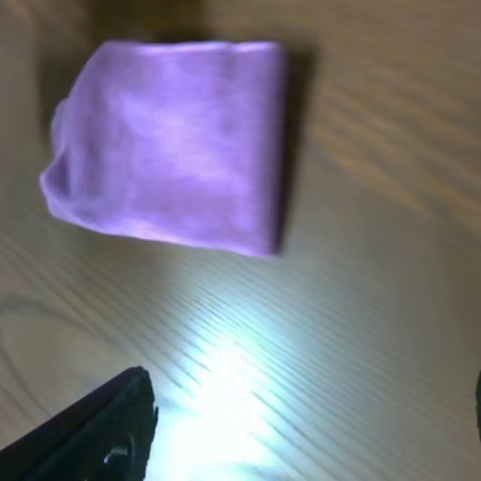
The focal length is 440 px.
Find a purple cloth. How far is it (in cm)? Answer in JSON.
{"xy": [163, 173], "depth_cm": 26.7}
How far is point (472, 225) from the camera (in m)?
0.251
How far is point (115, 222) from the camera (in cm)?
27.2
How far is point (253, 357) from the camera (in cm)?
28.0
